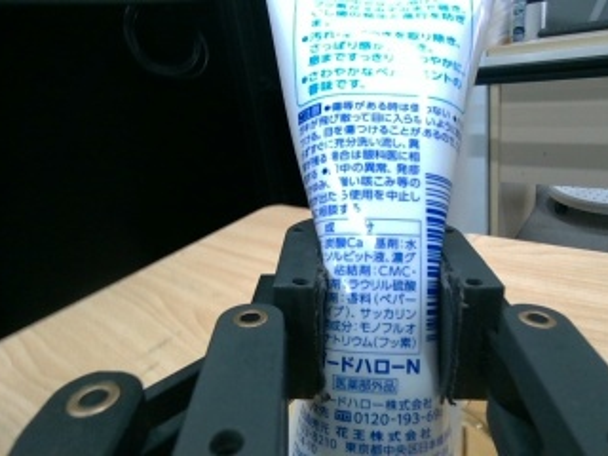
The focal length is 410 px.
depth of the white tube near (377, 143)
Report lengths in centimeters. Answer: The white tube near (377, 143) sits about 8.1 cm away.
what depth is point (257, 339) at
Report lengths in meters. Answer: 0.065 m from the camera.
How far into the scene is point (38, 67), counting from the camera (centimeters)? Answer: 104.8 cm or so.
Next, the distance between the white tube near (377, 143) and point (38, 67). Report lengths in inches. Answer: It comes to 48.3 in.
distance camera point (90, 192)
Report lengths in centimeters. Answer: Roughly 116.1 cm.
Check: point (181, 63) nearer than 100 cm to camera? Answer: no
